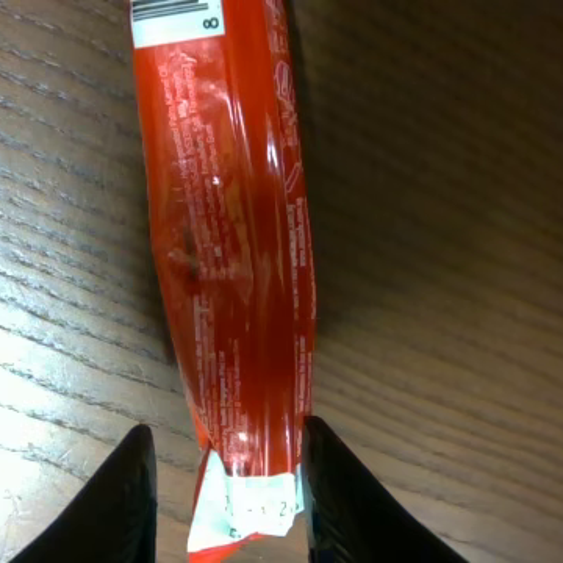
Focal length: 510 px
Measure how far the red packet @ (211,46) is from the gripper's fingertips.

7.3 cm

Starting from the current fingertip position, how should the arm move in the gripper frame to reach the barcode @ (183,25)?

0.5 cm to the left / 7.4 cm up / 1.7 cm forward

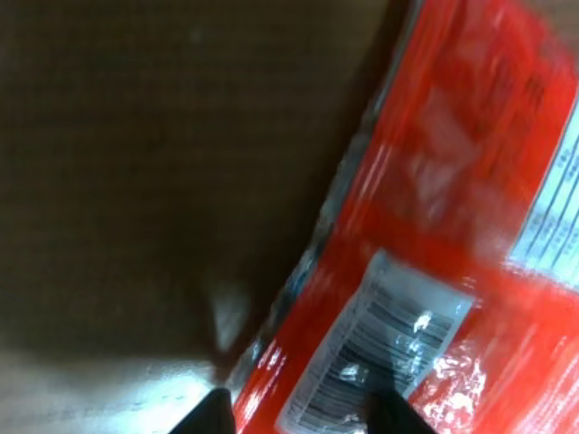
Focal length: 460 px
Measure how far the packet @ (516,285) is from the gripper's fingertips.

5.7 cm

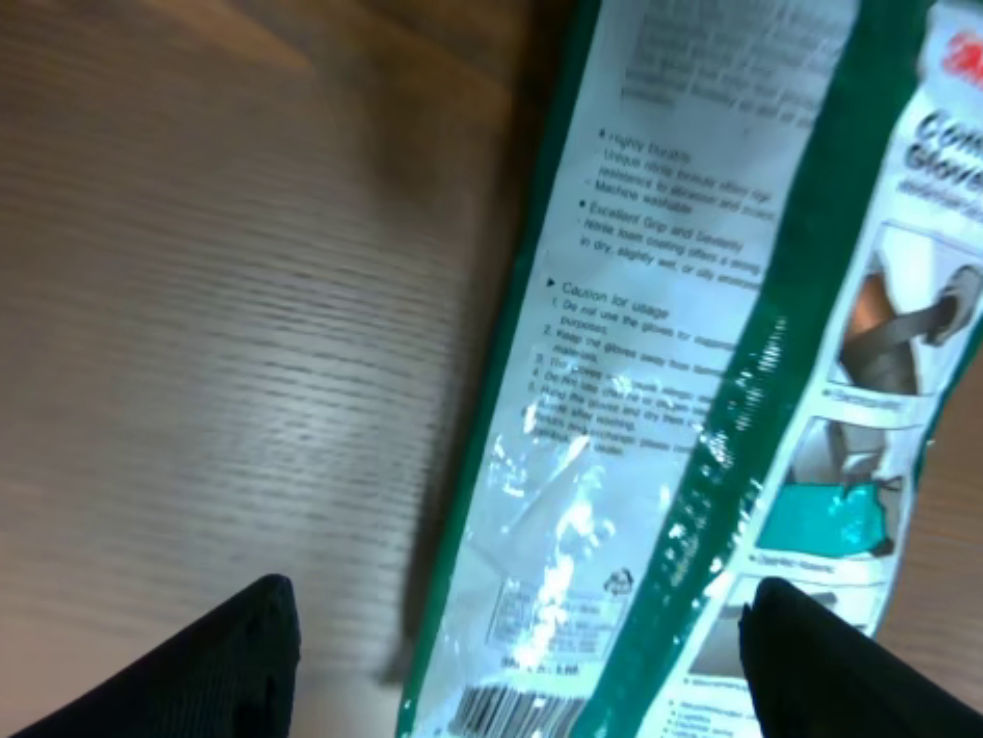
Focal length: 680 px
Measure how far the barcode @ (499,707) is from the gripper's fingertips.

11.8 cm

